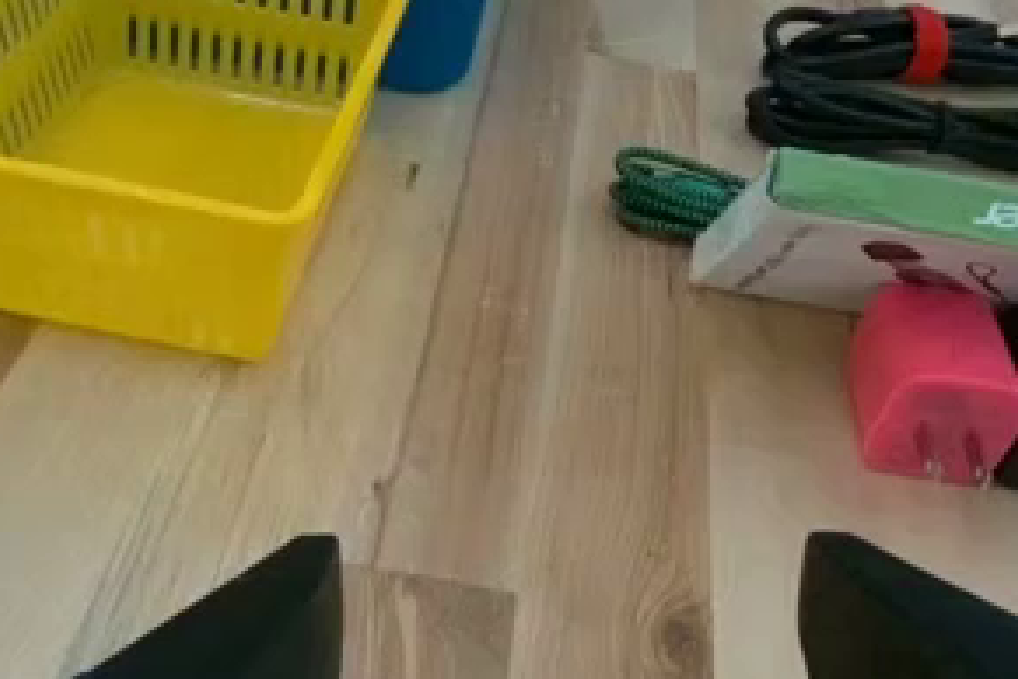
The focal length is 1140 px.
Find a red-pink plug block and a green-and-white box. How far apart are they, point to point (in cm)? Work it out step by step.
Red-pink plug block: pixel (942, 407), depth ≈ 27.2 cm
Green-and-white box: pixel (841, 225), depth ≈ 26.0 cm
Offset across the image ≈ 5.1 cm
Depth offset = 27.2 - 26.0 = 1.2 cm
Distance = sqrt(offset across the image^2 + depth offset^2) = sqrt(5.1^2 + 1.2^2) = 5.2 cm
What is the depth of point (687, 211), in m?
0.350
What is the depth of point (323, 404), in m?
0.284
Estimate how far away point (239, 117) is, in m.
0.369
